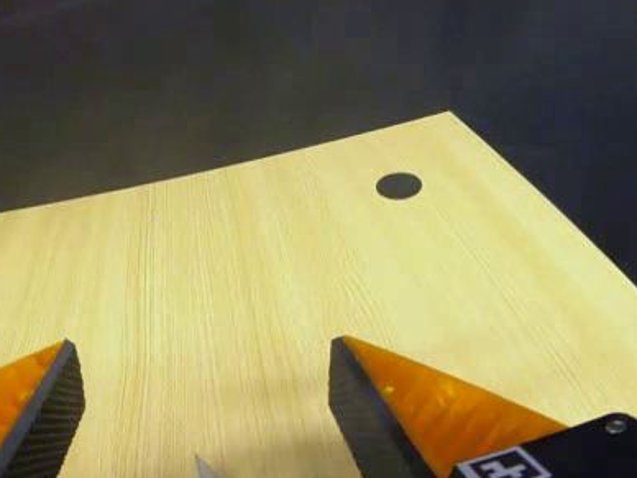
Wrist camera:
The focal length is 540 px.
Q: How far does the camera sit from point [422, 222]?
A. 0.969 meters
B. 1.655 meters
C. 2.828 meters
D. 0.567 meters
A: D. 0.567 meters
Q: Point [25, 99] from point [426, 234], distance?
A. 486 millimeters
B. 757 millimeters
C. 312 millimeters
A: A. 486 millimeters
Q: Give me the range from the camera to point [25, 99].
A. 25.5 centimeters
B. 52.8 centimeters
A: B. 52.8 centimeters
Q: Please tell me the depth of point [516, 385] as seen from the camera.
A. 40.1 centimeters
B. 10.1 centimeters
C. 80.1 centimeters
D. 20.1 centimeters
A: A. 40.1 centimeters
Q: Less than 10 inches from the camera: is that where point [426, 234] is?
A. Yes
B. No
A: B. No
